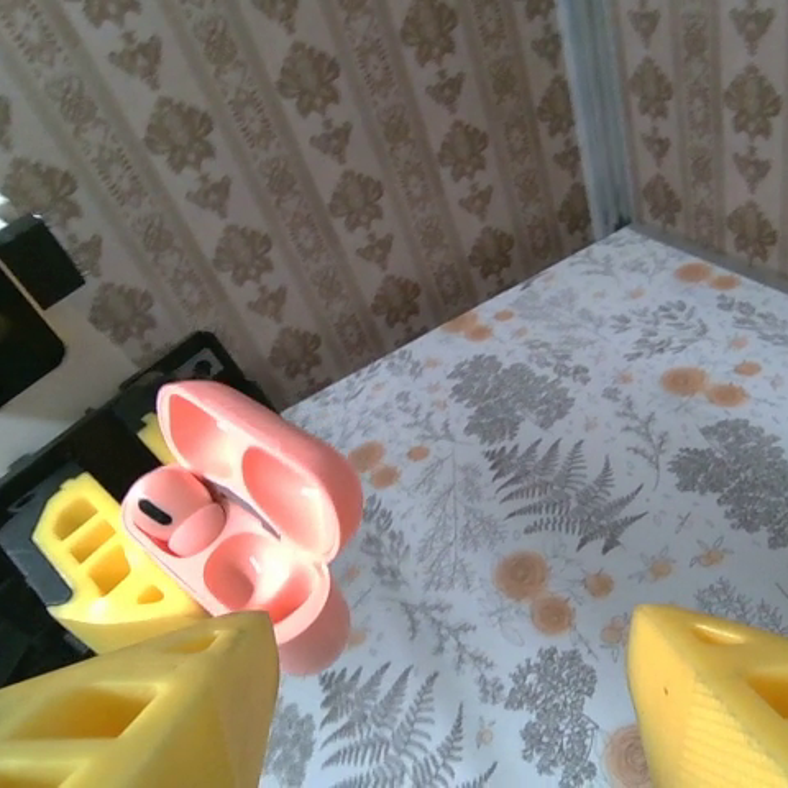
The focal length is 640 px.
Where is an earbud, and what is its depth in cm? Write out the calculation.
Pixel: (168, 504)
Opposite edges: (139, 478), (207, 546)
Apparent size = √((207 − 139)² + (546 − 478)²) = 96 px
True size ≈ 2.1 cm
Depth = focal length × true size / apparent size = 640 × 2.1 / 96 = 14.0 cm
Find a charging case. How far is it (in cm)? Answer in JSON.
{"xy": [288, 483], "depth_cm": 12.5}
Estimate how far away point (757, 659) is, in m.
0.072
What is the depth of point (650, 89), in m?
0.725
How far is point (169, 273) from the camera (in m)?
0.682
